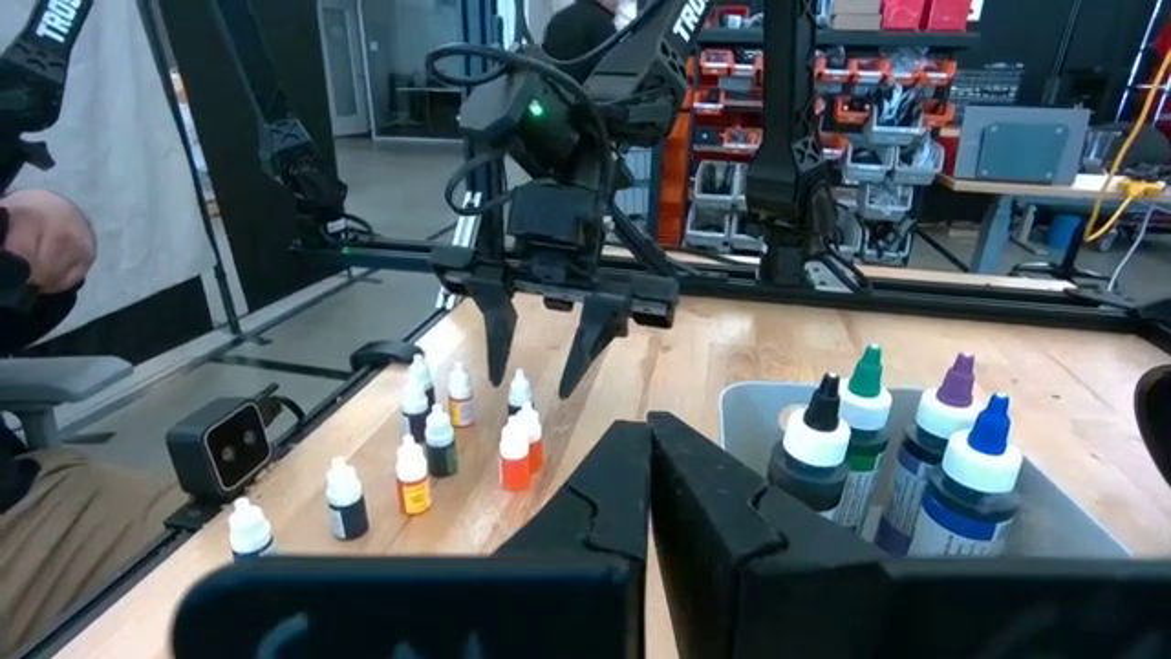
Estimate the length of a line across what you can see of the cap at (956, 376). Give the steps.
True size ≈ 2.4 cm
Edges: (954, 405), (959, 354)
Apparent size = √((959 - 954)² + (405 - 354)²) = 51 px
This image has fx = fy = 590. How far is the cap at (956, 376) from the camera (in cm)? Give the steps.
Distance from the camera = focal length × true size / apparent size = 590 × 2.4 / 51 = 27.8 cm
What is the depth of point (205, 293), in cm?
236.5
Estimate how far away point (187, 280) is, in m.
2.275
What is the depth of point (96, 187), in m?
1.909
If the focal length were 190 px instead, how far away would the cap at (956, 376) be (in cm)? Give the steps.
Distance from the camera = focal length × true size / apparent size = 190 × 2.4 / 51 = 8.9 cm
